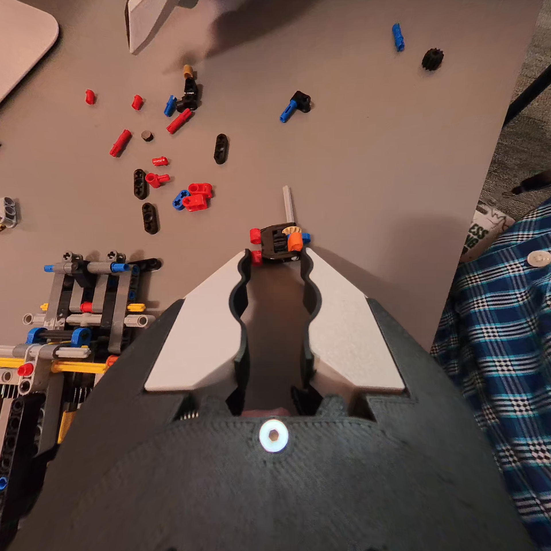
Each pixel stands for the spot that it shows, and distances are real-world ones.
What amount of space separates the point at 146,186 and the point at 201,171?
4.2 cm

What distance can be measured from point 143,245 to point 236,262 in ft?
0.287

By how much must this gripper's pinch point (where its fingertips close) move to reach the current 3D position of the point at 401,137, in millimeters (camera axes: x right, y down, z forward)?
(91, -85, 16)

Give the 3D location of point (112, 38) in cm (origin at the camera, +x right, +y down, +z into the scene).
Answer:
(-14.7, -21.3, 20.8)

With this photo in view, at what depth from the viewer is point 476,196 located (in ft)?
0.507

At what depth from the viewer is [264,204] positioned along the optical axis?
0.536 ft

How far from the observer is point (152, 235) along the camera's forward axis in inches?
6.46

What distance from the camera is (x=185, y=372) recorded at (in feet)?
0.216

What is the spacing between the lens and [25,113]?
0.196m

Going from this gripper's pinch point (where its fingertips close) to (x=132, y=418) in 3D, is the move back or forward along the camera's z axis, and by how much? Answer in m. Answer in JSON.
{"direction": "back", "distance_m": 0.096}

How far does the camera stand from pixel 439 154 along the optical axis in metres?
0.163

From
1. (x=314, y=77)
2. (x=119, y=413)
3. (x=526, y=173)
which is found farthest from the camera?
(x=526, y=173)

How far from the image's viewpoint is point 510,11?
18.4cm

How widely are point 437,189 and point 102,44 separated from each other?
12.12 inches

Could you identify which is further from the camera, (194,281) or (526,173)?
(526,173)

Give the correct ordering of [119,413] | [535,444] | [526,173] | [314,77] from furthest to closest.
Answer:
[526,173]
[314,77]
[535,444]
[119,413]

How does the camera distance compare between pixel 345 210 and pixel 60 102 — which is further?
pixel 60 102

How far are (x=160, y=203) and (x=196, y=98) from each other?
93 mm

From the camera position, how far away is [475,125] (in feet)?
0.543

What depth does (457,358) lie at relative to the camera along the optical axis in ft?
0.572

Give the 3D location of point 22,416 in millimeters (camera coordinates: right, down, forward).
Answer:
(-119, 66, 109)

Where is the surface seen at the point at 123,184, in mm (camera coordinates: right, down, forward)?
(-115, -69, 175)

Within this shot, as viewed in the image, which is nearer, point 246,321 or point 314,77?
point 246,321

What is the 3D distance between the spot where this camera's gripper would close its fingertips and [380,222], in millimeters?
74

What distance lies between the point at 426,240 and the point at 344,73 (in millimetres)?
148

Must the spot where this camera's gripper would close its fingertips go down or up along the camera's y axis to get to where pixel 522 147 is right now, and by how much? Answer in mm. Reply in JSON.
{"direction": "up", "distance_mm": 517}

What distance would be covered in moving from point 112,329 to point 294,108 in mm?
197
